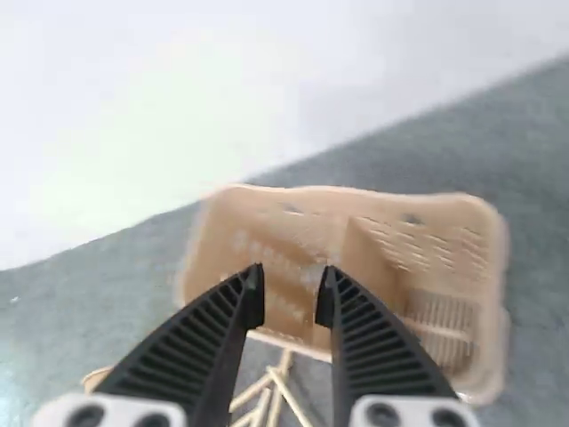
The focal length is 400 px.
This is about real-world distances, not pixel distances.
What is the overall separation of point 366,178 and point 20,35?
11.70 inches

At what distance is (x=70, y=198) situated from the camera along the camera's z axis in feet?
1.58

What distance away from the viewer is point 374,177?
1.199 ft

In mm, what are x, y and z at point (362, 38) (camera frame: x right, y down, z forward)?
(63, -132, 315)

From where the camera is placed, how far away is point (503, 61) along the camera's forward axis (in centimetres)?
32.8

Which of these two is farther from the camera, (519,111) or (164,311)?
(164,311)

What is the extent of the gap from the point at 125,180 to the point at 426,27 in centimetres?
33.8

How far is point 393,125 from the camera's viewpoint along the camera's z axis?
375 millimetres

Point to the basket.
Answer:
(356, 258)

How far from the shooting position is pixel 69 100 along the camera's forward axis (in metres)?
0.35

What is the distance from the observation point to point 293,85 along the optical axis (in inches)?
13.86

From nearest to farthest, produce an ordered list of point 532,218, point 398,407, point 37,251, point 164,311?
1. point 398,407
2. point 532,218
3. point 164,311
4. point 37,251

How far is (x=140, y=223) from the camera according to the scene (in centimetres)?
51.6

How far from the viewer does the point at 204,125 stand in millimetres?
390

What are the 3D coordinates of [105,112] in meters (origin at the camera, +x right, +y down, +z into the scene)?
(-0.159, -0.087, 0.367)

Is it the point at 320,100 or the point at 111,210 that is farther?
the point at 111,210

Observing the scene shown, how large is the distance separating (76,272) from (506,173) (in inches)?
20.26

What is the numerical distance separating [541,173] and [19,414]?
0.62 m
